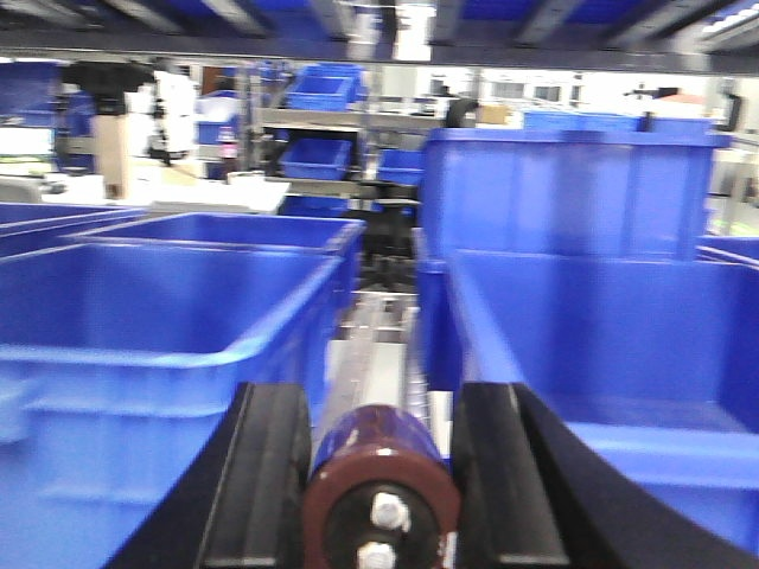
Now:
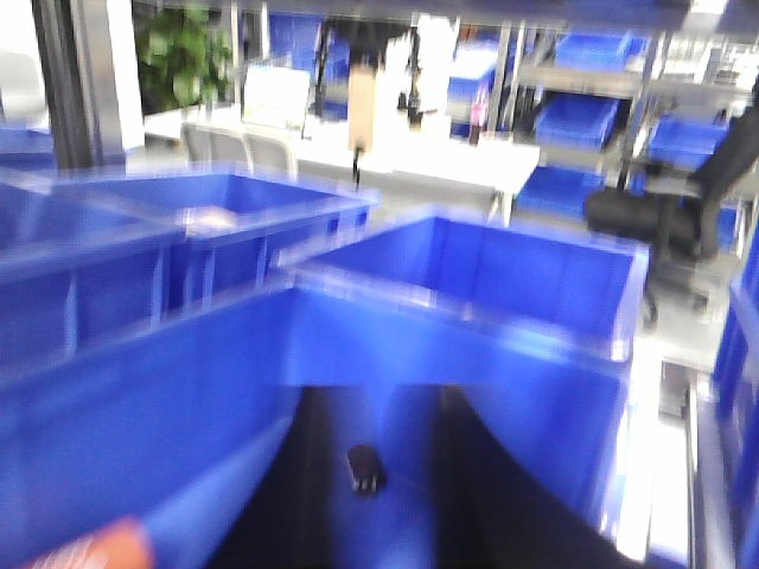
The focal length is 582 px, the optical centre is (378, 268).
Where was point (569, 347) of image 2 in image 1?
[298, 248]
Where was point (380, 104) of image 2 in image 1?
[129, 147]
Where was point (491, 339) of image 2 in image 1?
[244, 252]
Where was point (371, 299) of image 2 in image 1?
[152, 244]
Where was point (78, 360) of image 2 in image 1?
out of view
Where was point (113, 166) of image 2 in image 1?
out of view
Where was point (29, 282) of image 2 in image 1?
out of view
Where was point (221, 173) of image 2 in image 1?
out of view
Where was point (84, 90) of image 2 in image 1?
out of view
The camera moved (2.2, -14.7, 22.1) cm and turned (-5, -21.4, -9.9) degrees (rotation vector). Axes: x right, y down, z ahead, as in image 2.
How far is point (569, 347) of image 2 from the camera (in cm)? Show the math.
Same point in image 1: (298, 248)
Lens distortion: small
Without the rotation = (298, 248) rotated by (5, 21.4, 9.9) degrees = (527, 201)
Parallax in y = 201 - 347 = -146 px
Pixels from centre = 201 - 268 = -67 px
Depth = (focal length * move down - pixels from centre * move ahead) / parallax = (582 * (-14.7) - (-67) * 22.1) / (-146) = (-8555.4 - (-1480.7)) / (-146) = -7074.7 / (-146) = 48.5 cm
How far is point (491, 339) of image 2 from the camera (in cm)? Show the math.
Same point in image 1: (244, 252)
Lens distortion: small
Without the rotation = (244, 252) rotated by (5, 21.4, 9.9) degrees = (472, 197)
Parallax in y = 197 - 339 = -142 px
Pixels from centre = 197 - 268 = -71 px
Depth = (focal length * move down - pixels from centre * move ahead) / parallax = (582 * (-14.7) - (-71) * 22.1) / (-142) = (-8555.4 - (-1569.1)) / (-142) = -6986.3 / (-142) = 49.2 cm
